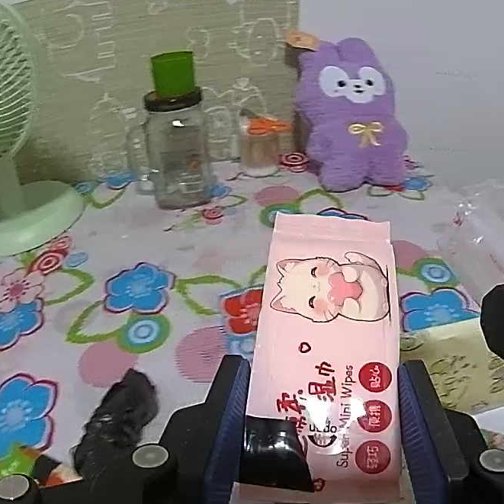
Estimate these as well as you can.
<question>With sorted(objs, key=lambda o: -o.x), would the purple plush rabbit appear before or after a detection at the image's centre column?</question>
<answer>before</answer>
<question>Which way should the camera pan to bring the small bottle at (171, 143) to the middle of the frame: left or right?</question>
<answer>left</answer>
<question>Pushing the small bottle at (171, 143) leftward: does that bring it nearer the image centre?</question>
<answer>no</answer>
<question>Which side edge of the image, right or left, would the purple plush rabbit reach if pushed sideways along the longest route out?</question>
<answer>left</answer>
